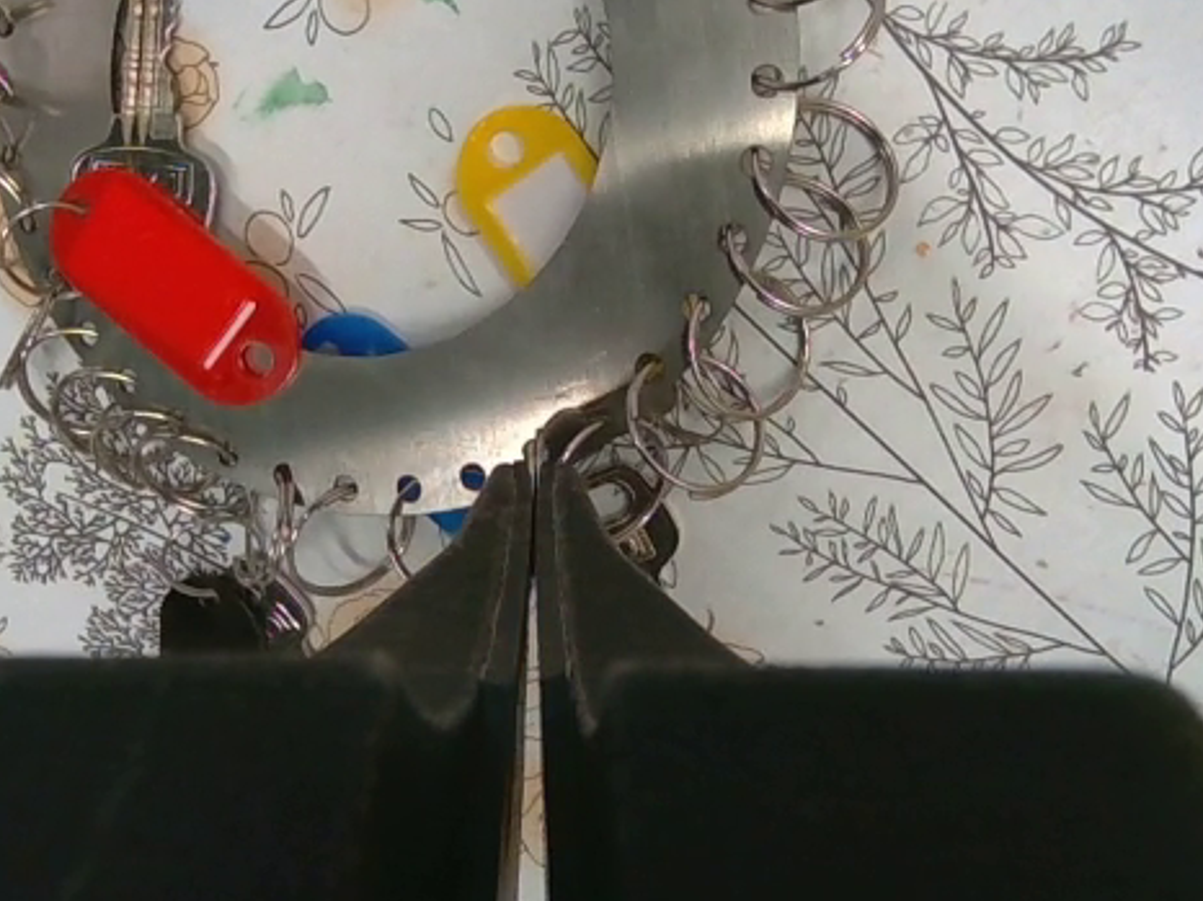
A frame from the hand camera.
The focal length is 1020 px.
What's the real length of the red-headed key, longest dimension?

0.051 metres.

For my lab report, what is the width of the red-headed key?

0.023 metres.

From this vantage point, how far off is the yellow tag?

0.163 metres.

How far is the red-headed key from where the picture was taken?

0.170 metres.

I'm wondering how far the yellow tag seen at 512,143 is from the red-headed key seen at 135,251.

0.066 metres.

